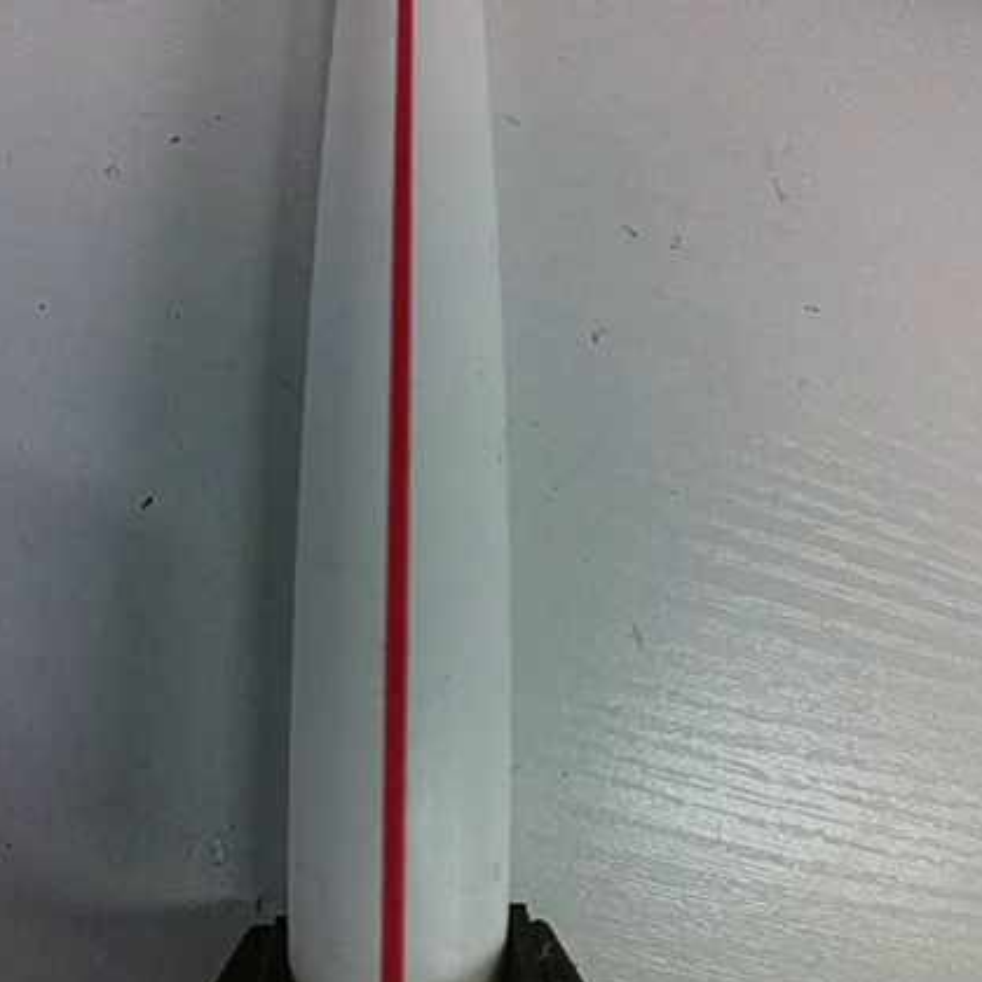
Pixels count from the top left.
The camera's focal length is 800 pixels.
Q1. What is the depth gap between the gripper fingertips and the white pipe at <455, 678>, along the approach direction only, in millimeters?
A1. 22 millimeters.

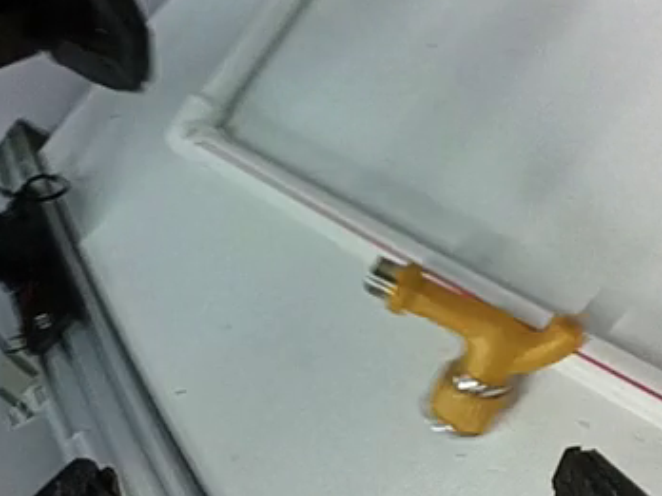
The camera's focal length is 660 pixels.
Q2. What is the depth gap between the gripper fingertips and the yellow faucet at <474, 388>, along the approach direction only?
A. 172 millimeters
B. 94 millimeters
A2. A

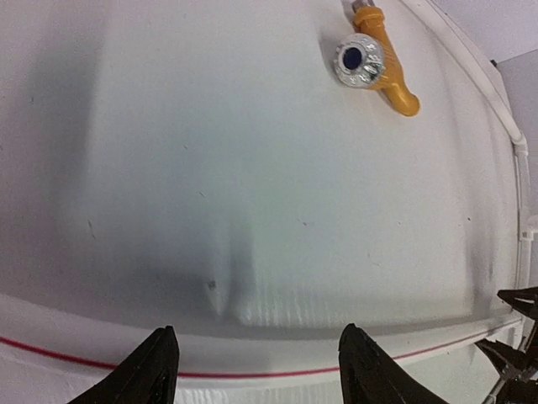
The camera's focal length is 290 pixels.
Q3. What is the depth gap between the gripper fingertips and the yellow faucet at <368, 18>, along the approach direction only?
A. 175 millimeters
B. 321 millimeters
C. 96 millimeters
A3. A

